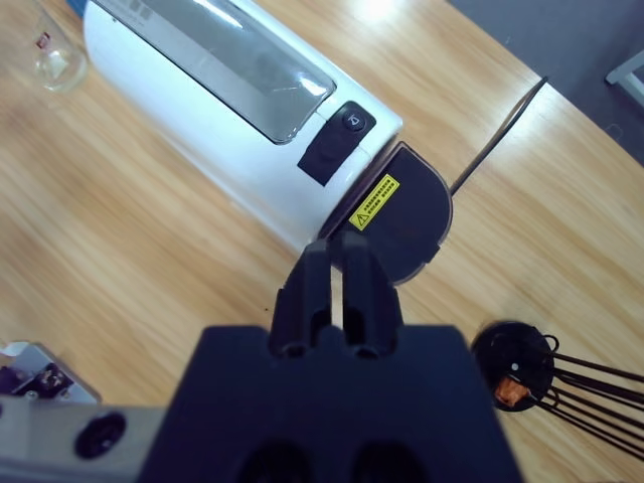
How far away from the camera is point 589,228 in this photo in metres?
0.405

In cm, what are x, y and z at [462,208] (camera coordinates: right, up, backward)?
(17.5, 6.3, -39.5)

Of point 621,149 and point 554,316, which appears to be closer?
point 554,316

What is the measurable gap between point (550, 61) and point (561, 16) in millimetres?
269

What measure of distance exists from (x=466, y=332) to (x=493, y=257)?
105 mm

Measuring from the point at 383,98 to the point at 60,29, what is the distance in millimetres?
444

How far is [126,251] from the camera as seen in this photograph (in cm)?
35.8

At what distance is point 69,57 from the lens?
376mm

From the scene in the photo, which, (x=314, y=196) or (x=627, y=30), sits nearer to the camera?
(x=314, y=196)

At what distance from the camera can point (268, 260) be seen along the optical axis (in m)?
0.371

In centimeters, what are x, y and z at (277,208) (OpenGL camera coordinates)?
(-3.4, 3.0, -19.1)

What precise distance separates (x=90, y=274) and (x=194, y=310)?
13.1 centimetres

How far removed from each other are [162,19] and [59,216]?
1.031 feet

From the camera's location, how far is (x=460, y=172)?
400 millimetres

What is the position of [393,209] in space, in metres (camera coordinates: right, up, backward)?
(0.046, 0.033, -0.214)

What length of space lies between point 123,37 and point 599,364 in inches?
23.31

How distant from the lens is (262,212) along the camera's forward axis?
0.223 m

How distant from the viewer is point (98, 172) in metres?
0.365

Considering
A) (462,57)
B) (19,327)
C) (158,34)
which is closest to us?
(158,34)

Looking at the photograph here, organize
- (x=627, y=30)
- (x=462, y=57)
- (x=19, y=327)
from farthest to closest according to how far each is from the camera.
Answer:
1. (x=627, y=30)
2. (x=462, y=57)
3. (x=19, y=327)

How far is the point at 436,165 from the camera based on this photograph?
39.8 centimetres

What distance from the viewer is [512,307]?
1.274ft
